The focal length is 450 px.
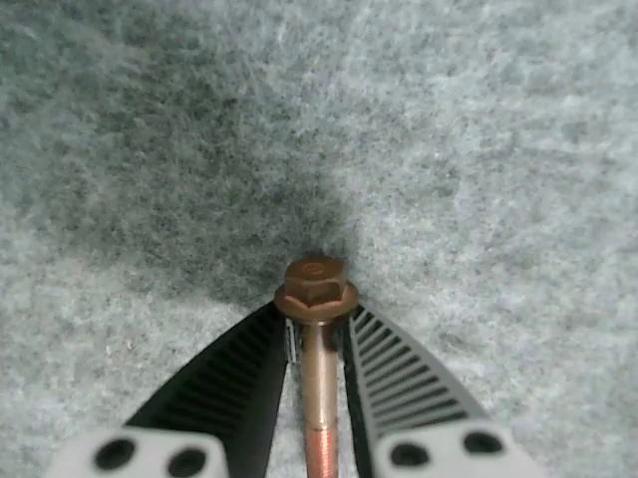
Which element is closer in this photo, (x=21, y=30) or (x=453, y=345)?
(x=21, y=30)

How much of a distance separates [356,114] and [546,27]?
43 mm

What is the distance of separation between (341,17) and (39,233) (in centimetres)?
9.1

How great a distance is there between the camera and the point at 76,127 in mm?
106

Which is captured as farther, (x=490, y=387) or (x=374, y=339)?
(x=490, y=387)

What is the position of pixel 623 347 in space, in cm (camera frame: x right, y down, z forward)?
(8.1, 2.9, 11.9)

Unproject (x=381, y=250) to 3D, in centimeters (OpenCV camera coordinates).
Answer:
(1.5, 0.3, 11.2)

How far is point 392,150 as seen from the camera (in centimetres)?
10.4

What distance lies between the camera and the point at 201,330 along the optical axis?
4.83 inches

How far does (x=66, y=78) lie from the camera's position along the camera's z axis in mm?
102

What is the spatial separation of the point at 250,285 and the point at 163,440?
0.166ft

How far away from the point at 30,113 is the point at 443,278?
0.107m

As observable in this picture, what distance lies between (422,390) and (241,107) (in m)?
0.071

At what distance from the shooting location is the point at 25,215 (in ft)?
0.375

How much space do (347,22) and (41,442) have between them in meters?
0.149

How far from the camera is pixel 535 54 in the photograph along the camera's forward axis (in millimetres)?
96

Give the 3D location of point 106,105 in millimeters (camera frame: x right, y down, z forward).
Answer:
(-49, -31, 103)

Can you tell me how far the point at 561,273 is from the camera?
0.113 m

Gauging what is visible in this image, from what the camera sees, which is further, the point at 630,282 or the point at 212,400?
the point at 630,282

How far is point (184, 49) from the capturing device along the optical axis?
0.098 metres

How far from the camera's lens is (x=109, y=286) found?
0.120 meters
